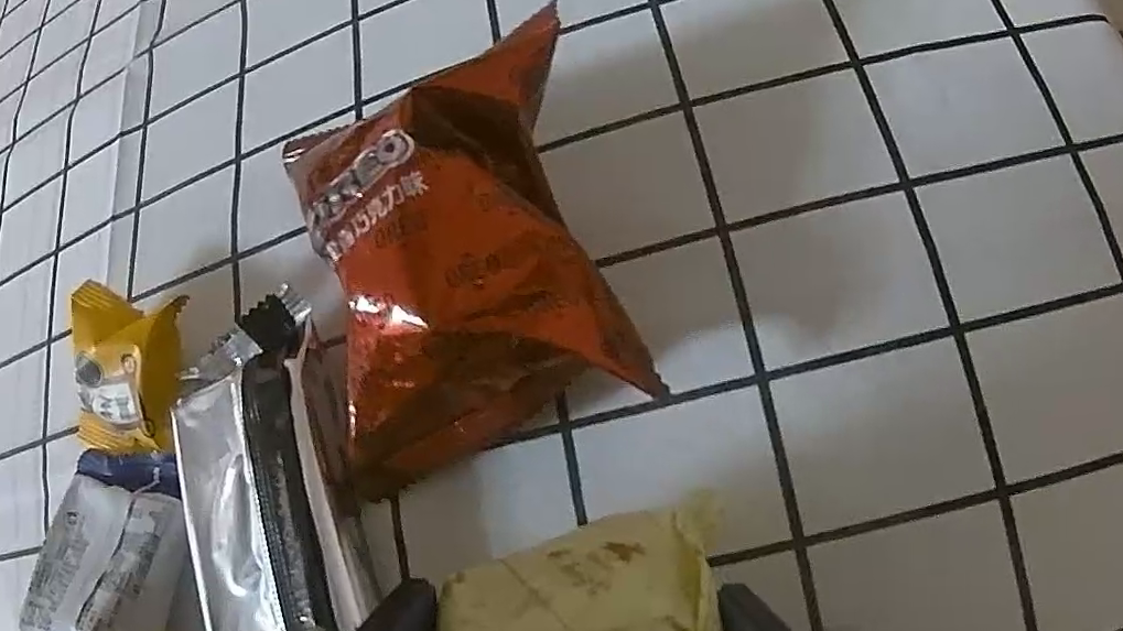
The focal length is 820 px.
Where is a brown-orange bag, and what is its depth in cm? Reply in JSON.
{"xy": [482, 309], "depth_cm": 16.2}
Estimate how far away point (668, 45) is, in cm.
21.0
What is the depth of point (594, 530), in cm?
13.2
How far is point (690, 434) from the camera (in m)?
0.186
